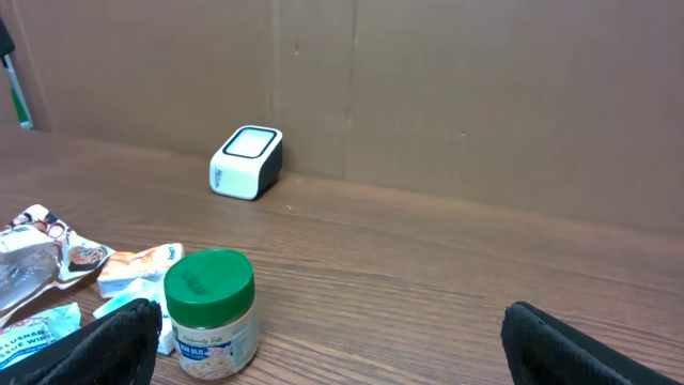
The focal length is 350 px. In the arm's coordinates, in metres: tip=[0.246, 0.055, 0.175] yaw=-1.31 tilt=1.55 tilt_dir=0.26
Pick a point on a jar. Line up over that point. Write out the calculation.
Jar: pixel (210, 278)
Going straight down, the gripper lands: below the image
Error right in the image ≈ -0.092 m
Error up in the image ≈ 0.135 m
Image right, in the arm's axes = (cos(yaw), sin(yaw)) = (cos(-1.31), sin(-1.31)) = (0.258, -0.966)
Image up, in the arm's axes = (-sin(yaw), cos(yaw)) = (0.966, 0.258)
Move = error right × image right + error up × image up = -0.092 × (0.258, -0.966) + 0.135 × (0.966, 0.258) = (0.107, 0.124) m
Goal = tip + move = (0.246, 0.055) + (0.107, 0.124) = (0.353, 0.179) m
Distance to move = √(0.107² + 0.124²) = 0.164 m
Lined up already (within 0.02 m)? 0.164 ≥ 0.02, so no
